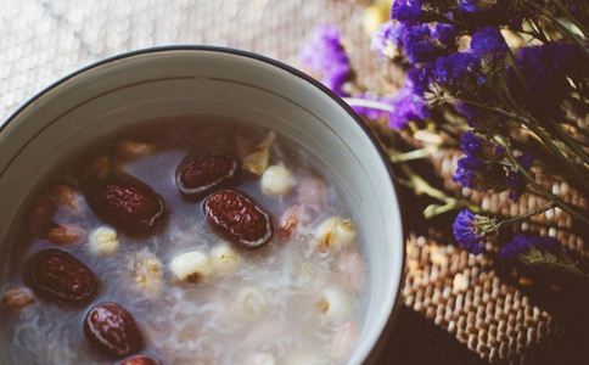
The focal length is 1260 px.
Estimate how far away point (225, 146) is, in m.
0.450
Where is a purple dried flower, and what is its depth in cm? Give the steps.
Location: (327, 57)
Edge pixels: (318, 27), (341, 95)
Span in pixels = sqrt((341 - 318)^2 + (95 - 27)^2) = 72 px
Physical span: about 2.9 cm
Distance from the camera = focal length * physical span / span in pixels = 1260 * 2.9 / 72 = 50.8 cm
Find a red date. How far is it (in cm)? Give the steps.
Location: (125, 202)
Edge pixels: (85, 186), (162, 218)
Span in pixels = sqrt((162 - 85)^2 + (218 - 186)^2) = 83 px
Physical span: about 2.8 cm
Distance from the camera = focal length * physical span / span in pixels = 1260 * 2.8 / 83 = 42.5 cm
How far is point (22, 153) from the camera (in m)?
0.418
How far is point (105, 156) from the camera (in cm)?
44.5
